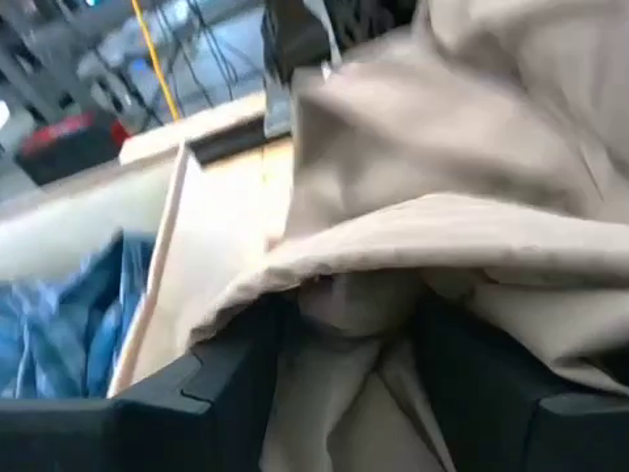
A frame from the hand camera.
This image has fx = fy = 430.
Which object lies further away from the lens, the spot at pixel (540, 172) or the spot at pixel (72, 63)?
The spot at pixel (72, 63)
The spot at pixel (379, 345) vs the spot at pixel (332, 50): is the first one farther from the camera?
Nope
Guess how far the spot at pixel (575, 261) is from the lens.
2.5 inches
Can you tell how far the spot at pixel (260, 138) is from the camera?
26.2 inches
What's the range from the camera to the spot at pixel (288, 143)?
25.5 inches
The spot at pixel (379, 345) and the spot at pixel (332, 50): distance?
20.7 inches
